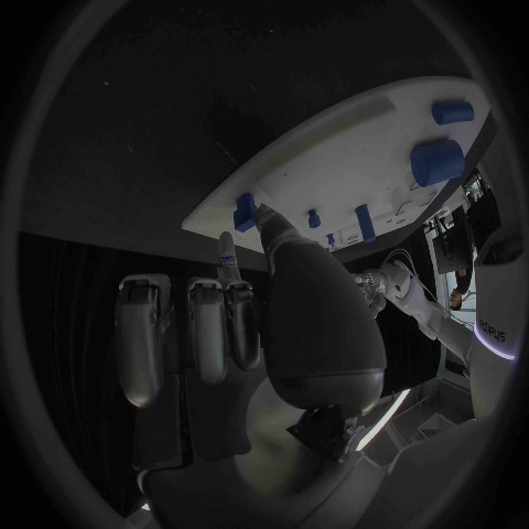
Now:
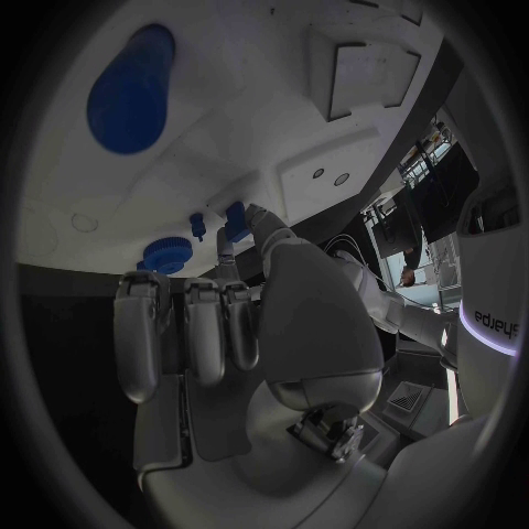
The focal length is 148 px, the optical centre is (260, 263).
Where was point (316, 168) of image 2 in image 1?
[388, 219]
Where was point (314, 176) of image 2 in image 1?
[386, 222]
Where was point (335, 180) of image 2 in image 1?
[397, 221]
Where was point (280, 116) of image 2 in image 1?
[379, 207]
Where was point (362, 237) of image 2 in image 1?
[420, 248]
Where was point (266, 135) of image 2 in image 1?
[372, 212]
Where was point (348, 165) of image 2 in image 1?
[404, 215]
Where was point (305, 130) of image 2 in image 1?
[386, 209]
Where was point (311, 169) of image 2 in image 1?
[385, 220]
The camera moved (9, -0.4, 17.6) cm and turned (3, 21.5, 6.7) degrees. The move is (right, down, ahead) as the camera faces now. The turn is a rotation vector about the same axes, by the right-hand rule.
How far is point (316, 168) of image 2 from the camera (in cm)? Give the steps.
In image 1: (388, 219)
Lens distortion: too large to triangulate
Depth ~ 12.9 cm
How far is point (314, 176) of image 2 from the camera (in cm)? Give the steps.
In image 1: (386, 222)
Lens distortion: too large to triangulate
Depth ~ 14.2 cm
